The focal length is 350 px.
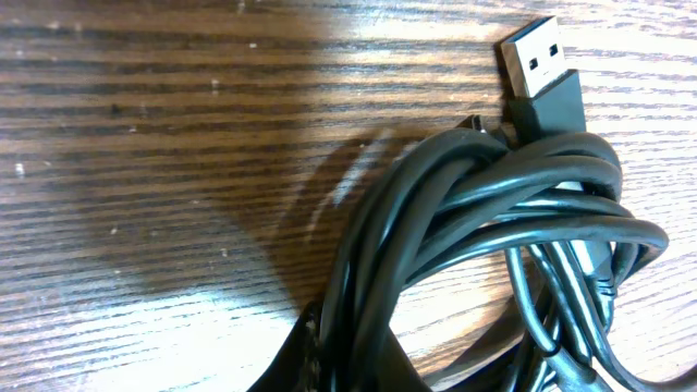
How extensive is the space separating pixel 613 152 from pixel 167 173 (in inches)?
3.86

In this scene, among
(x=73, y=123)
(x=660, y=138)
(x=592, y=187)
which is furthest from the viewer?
(x=660, y=138)

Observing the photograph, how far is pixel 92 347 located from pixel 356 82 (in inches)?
3.37

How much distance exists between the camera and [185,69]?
6.1 centimetres

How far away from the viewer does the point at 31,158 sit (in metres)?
0.061

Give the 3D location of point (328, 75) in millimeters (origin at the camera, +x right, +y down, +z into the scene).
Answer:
(-4, -24, 69)

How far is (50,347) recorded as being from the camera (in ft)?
0.259

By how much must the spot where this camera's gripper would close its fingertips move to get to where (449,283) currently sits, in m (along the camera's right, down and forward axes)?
(0.031, -0.007, 0.012)

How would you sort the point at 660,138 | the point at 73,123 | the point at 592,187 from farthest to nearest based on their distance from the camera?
the point at 660,138 → the point at 592,187 → the point at 73,123

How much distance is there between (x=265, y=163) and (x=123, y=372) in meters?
0.066

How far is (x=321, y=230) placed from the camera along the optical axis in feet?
0.279

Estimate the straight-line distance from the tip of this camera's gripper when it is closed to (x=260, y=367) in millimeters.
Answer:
29

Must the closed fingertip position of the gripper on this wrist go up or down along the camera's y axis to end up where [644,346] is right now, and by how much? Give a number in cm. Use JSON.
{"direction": "down", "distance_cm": 3.9}

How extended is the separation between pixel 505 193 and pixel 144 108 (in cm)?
7.1

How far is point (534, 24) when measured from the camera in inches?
2.98

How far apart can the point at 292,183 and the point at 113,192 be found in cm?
3.4

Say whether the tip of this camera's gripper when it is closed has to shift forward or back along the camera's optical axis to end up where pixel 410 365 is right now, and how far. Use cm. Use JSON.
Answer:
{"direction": "back", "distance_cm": 3.3}

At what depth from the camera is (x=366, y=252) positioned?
69mm

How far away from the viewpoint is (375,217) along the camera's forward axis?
69mm

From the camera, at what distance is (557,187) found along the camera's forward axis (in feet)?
0.259

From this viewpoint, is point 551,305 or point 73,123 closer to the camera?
point 73,123

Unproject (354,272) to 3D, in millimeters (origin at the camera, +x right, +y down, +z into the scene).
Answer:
(1, 16, 74)

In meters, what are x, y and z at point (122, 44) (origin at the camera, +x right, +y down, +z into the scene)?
(-0.037, -0.025, 0.057)

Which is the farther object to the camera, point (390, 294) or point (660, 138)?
point (660, 138)

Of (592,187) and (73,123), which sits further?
(592,187)

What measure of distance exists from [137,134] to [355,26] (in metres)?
0.045

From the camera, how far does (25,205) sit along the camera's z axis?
64mm
